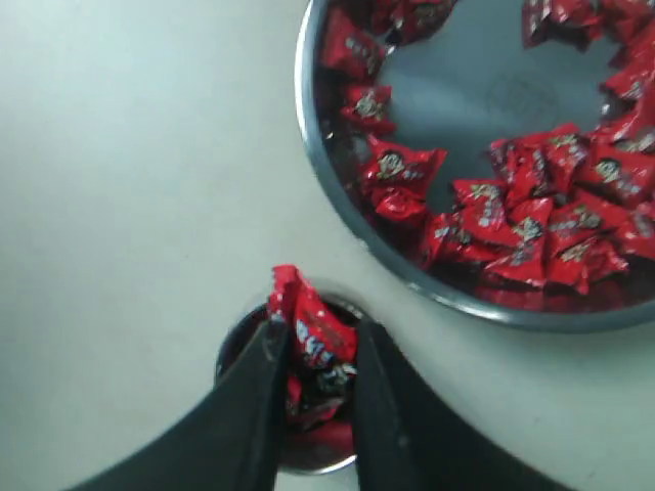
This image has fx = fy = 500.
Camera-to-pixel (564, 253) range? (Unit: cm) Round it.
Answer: 25 cm
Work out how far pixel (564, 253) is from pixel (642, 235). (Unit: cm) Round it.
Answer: 3 cm
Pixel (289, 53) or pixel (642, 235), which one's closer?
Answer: pixel (642, 235)
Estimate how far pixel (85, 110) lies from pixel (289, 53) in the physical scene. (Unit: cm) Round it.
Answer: 11 cm
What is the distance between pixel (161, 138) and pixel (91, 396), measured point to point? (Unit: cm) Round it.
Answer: 14 cm
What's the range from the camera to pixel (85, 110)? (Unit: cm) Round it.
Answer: 27 cm
